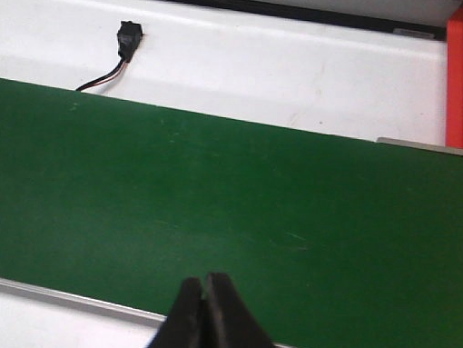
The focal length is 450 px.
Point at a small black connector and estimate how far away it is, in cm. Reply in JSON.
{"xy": [130, 34], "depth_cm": 43.9}
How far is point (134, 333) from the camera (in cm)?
33.3
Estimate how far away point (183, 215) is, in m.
0.297
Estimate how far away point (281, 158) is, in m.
0.311
